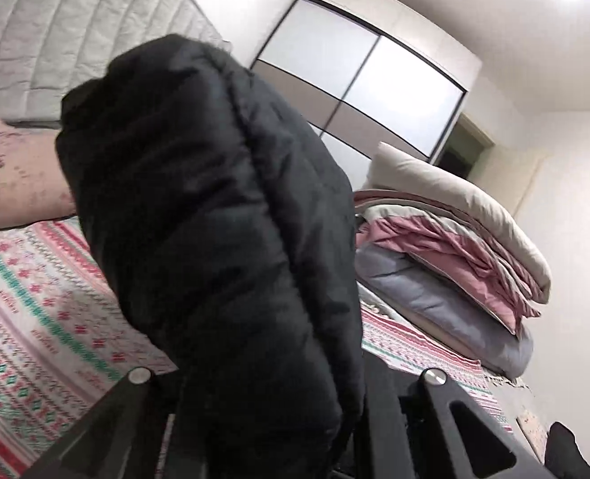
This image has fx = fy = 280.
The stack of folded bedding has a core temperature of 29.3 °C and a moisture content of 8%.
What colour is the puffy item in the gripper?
Black.
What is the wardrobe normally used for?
It is normally used for storing clothes.
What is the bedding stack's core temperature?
29.3 °C
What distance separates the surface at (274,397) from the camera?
0.061 meters
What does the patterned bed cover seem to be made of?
It seems to be made of woven fabric.
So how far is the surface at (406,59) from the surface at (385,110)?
0.486 meters
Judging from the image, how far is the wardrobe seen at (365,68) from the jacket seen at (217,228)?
2.080 meters
